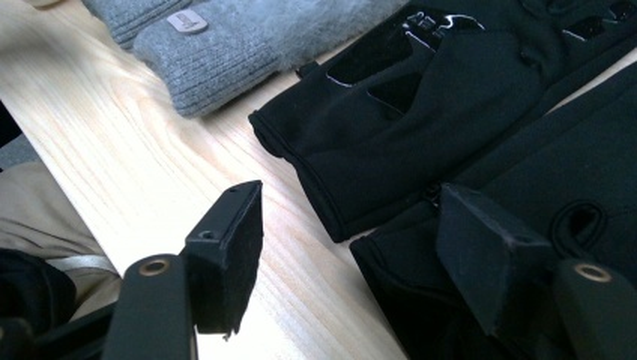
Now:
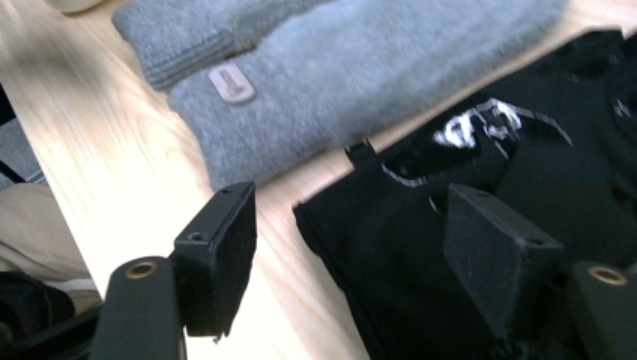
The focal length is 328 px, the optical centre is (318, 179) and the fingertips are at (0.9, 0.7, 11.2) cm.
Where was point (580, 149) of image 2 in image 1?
[494, 32]
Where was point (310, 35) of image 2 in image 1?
out of view
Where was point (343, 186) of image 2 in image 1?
[292, 93]
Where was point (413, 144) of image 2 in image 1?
[352, 53]
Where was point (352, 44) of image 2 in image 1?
out of view
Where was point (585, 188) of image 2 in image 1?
[498, 59]
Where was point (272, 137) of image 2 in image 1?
[225, 57]
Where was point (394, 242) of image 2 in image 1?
[336, 123]
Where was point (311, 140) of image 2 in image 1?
[261, 58]
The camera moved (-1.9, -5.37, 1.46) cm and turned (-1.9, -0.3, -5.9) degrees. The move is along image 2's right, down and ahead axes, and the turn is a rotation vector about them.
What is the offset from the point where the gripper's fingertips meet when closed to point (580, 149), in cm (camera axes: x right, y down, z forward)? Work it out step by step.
Match in image 1: (494, 32)
Lens distortion: small
Corrected for the turn = (494, 32) rotated by (1.9, 0.3, 5.9) degrees = (514, 38)
Shift in y = 38 − 149 = -111 px
Pixels from centre = 38 − 179 = -141 px
Depth = (focal length × move down − pixels from centre × move ahead) / shift = (328 × (-5.37) − (-141) × 1.46) / (-111) = (-1761.36 − (-205.86)) / (-111) = -1555.5 / (-111) = 14.0 cm
Right of the camera = (x − centre x) × depth / focal length = (580 − 318) × 14.0 / 328 = 11.2 cm
Down from the camera = (y − centre y) × depth / focal length = (149 − 179) × 14.0 / 328 = -1.3 cm
Offset = (right, down, depth) − fingertips = (11.2, -1.3, 14.0) − (0.9, 0.7, 11.2) = (10.3, -2.0, 2.8) cm
Between the fingers? no
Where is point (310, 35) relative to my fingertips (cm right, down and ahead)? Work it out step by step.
Match in image 1: out of view, so can't triangulate
Estimated depth ≈ 18.2 cm
Right of the camera = (x − centre x) × depth / focal length = (310 − 318) × 18.2 / 328 = -0.4 cm
Down from the camera = (y − centre y) × depth / focal length = (35 − 179) × 18.2 / 328 = -8.0 cm
Offset = (right, down, depth) − fingertips = (-0.4, -8.0, 18.2) − (0.9, 0.7, 11.2) = (-1.3, -8.7, 7.0) cm
Between the fingers? no
